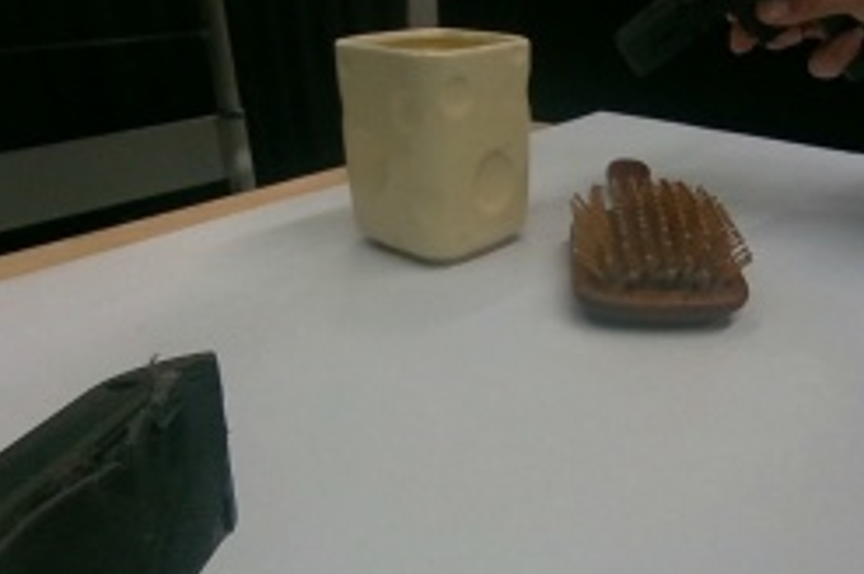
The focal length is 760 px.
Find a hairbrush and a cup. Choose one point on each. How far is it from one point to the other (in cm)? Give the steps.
Hairbrush: pixel (662, 257), depth ≈ 34.7 cm
Cup: pixel (435, 113), depth ≈ 36.7 cm
Gap in the image plane ≈ 12.9 cm
Depth gap = 36.7 - 34.7 = 2.0 cm
Total distance = √(gap in the image plane² + depth gap²) = √(12.9² + 2.0²) = 13.1 cm
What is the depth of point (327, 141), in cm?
247.2
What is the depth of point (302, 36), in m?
2.265
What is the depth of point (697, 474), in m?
0.254
